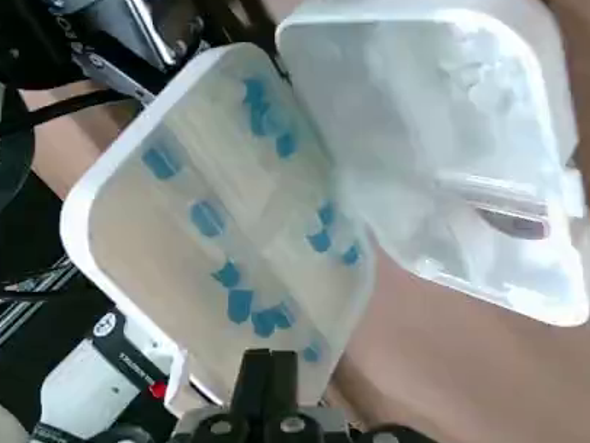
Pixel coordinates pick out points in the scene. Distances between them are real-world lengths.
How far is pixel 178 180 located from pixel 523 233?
0.317 ft

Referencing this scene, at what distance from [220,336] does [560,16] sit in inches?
4.77

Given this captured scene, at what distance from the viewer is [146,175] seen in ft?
0.484

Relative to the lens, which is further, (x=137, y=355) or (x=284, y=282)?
(x=137, y=355)

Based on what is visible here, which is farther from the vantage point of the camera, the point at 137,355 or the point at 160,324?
the point at 137,355

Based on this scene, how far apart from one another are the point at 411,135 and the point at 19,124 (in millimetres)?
170

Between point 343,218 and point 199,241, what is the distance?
55 mm

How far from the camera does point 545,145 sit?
0.400ft

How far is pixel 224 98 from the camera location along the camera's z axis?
15.8 cm

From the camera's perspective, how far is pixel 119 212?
145 millimetres

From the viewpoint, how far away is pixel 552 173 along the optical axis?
0.128m

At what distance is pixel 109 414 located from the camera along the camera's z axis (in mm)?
784

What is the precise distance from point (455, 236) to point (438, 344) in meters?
0.154

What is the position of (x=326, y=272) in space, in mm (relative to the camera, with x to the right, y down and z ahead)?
(11, 17, 191)

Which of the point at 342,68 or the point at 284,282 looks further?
the point at 284,282

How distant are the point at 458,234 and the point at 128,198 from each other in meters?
0.098

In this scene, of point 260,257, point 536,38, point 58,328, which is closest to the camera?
point 536,38

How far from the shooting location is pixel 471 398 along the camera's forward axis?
346mm

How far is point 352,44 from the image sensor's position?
0.137m

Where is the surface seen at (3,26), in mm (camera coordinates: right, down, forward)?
(-94, -63, 178)

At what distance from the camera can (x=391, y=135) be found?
15.6cm

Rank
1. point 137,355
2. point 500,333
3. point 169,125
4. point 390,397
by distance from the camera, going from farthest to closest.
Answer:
point 137,355
point 390,397
point 500,333
point 169,125

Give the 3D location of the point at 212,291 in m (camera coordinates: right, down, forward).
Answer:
(-0.023, 0.020, 0.164)
